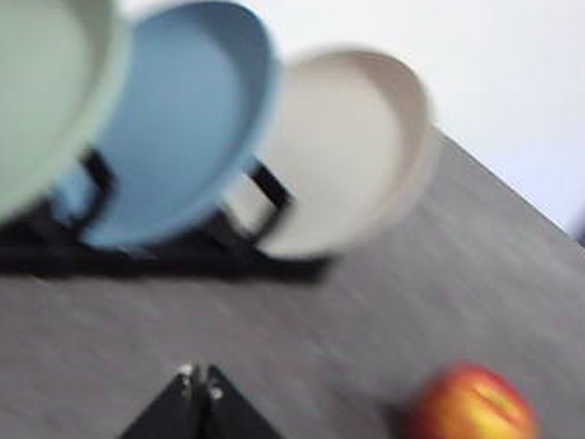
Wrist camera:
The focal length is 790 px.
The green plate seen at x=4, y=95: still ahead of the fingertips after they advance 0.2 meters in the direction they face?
Yes.

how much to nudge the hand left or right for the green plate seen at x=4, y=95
Left by 0.125 meters.

